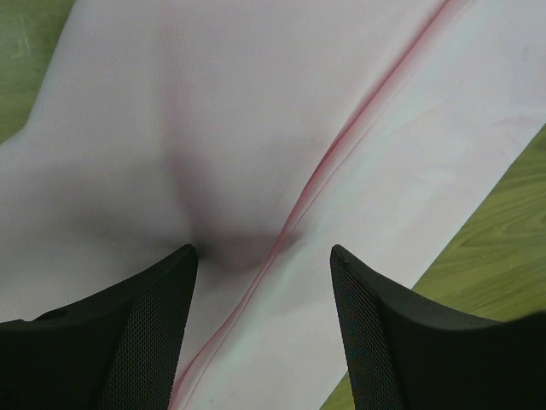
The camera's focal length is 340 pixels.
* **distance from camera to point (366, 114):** 0.161m
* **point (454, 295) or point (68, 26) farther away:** point (454, 295)
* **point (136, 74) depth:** 0.115m
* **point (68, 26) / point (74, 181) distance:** 0.051m
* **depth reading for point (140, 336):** 0.087m
